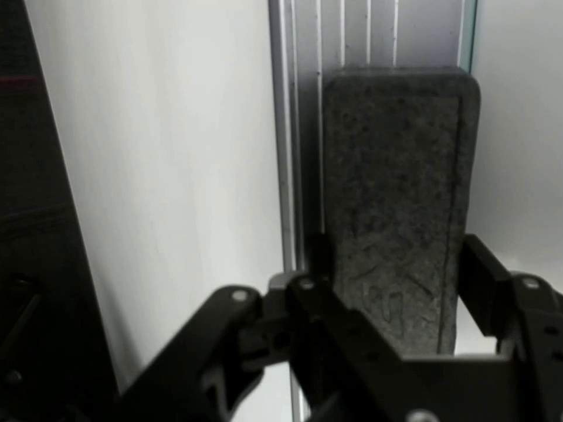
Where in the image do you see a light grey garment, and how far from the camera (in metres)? Not in the image.
How far from the camera would you say the black eraser located at <397, 176> is (metres)? Just the number. 0.148
what depth is the surface at <451, 321> at
(Unit: metres) Just the number. 0.161
